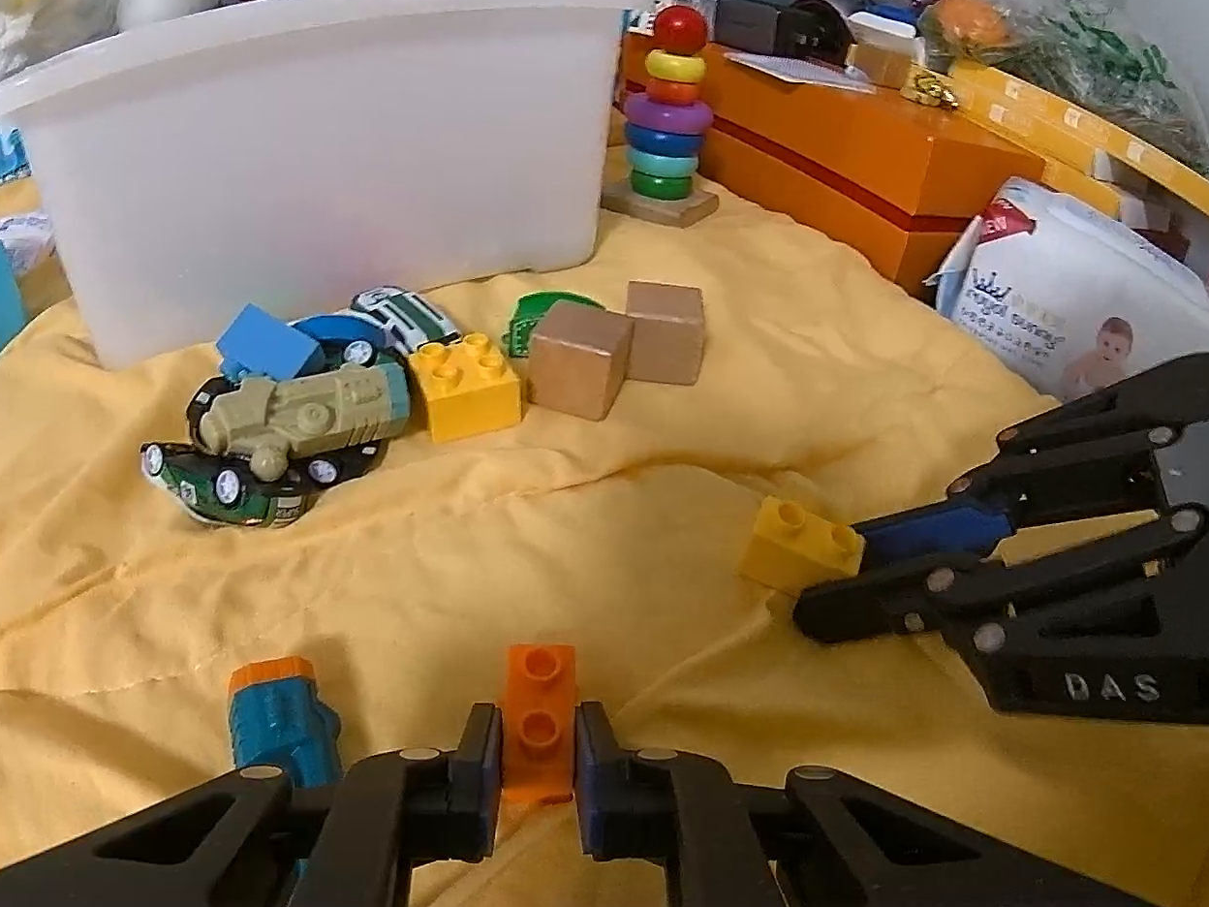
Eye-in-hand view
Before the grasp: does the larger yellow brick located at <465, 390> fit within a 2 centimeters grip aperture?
no
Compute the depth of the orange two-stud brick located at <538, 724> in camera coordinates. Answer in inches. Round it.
6 inches
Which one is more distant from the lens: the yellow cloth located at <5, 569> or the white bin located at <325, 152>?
the white bin
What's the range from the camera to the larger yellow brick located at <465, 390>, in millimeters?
232 millimeters
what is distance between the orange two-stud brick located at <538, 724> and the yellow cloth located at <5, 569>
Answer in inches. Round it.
7 inches
